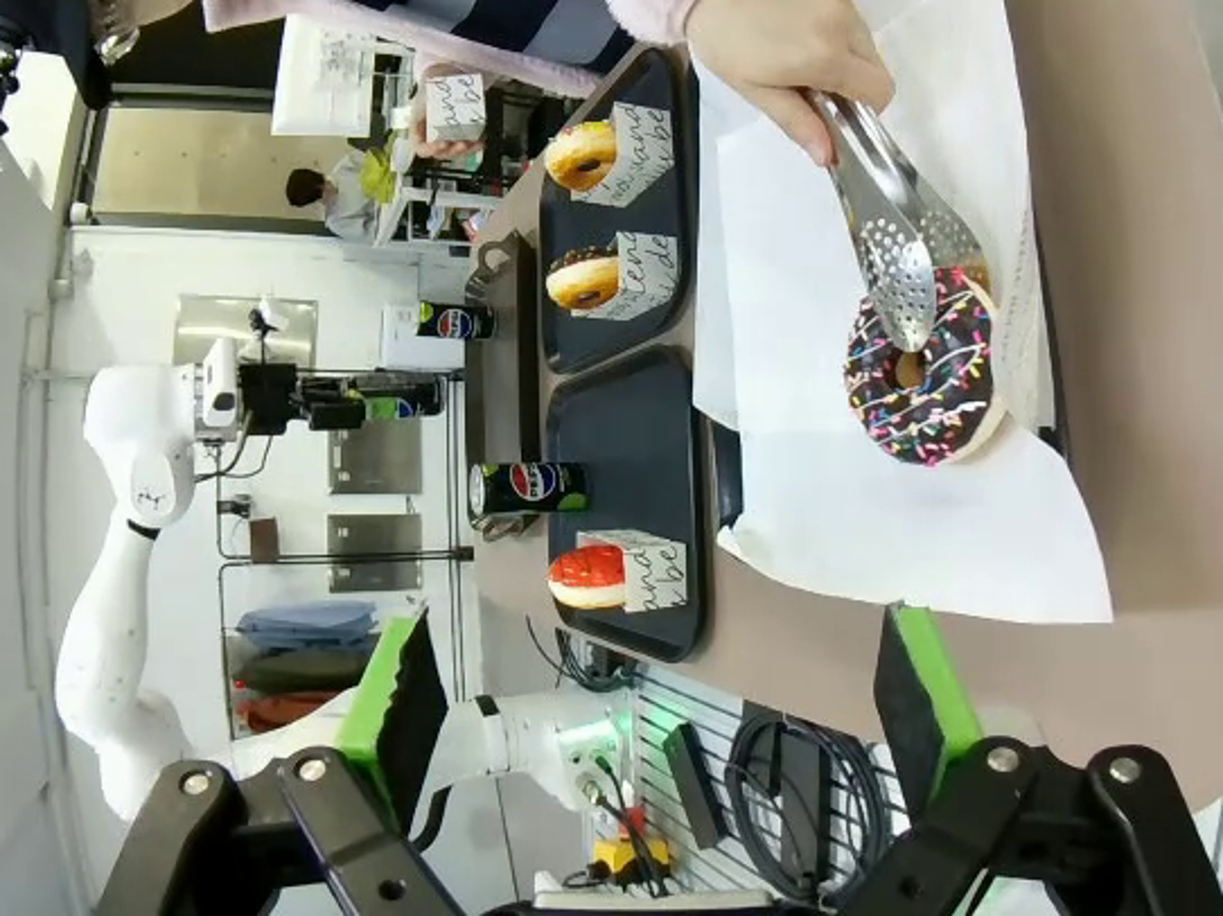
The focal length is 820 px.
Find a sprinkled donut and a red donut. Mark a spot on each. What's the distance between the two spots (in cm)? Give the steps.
Sprinkled donut: pixel (926, 395), depth ≈ 34.5 cm
Red donut: pixel (590, 574), depth ≈ 63.3 cm
Offset in the image plane ≈ 20.9 cm
Depth offset = 63.3 − 34.5 = 28.8 cm
Total distance = √(offset in the image plane² + depth offset²) = √(20.9² + 28.8²) = 35.6 cm
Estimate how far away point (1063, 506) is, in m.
0.289
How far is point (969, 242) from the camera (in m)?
0.337
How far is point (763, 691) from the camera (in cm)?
52.0
